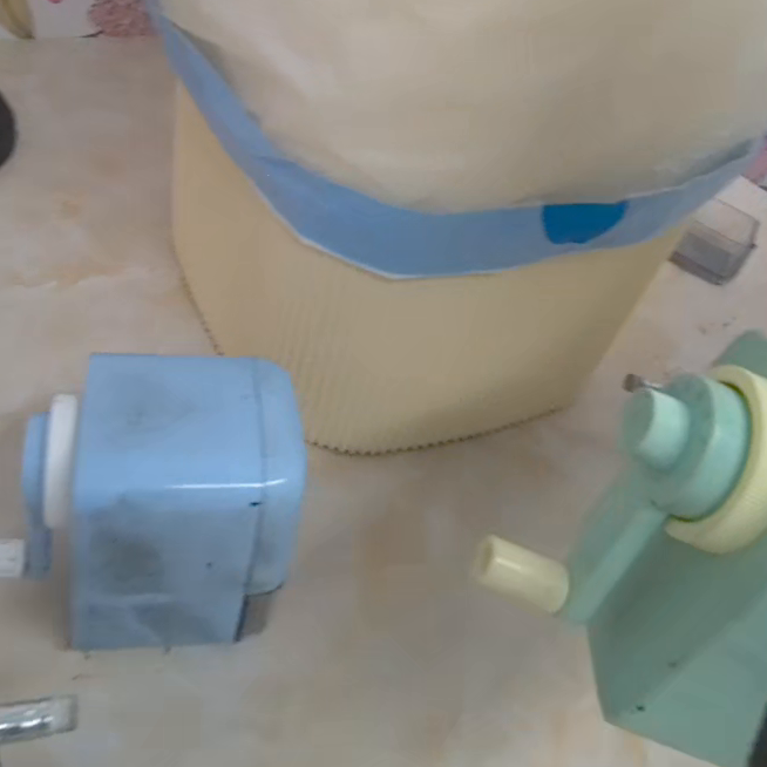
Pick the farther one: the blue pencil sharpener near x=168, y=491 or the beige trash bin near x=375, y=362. the beige trash bin
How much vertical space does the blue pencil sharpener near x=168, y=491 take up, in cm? 8.0 cm
